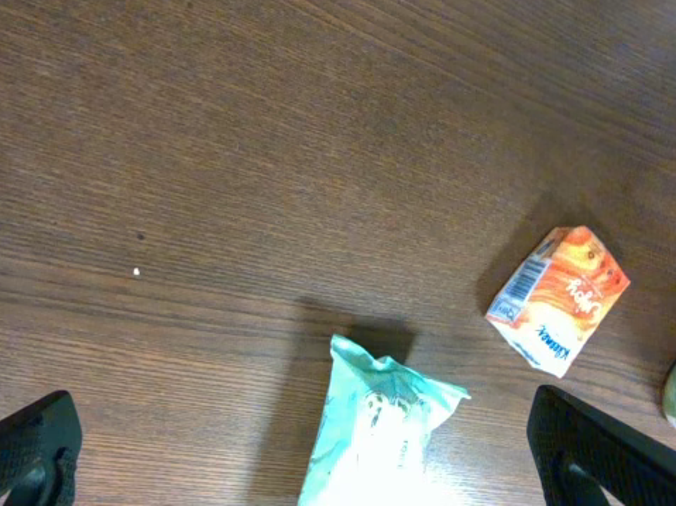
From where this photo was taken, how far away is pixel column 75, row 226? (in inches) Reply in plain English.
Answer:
The depth is 7.7 inches.
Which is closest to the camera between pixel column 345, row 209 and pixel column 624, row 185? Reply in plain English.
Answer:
It looks like pixel column 345, row 209 is nearer.
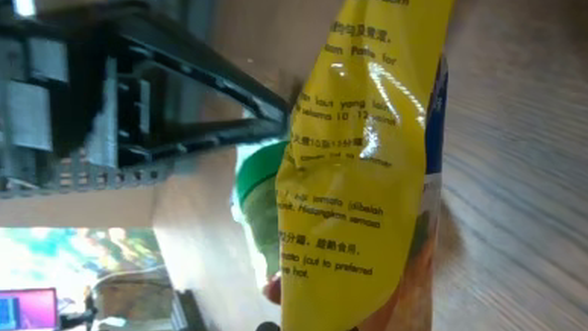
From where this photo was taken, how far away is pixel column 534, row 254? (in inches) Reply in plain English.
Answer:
The depth is 7.6 inches.
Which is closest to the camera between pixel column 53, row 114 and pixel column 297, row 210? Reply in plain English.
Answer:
It looks like pixel column 297, row 210 is nearer.
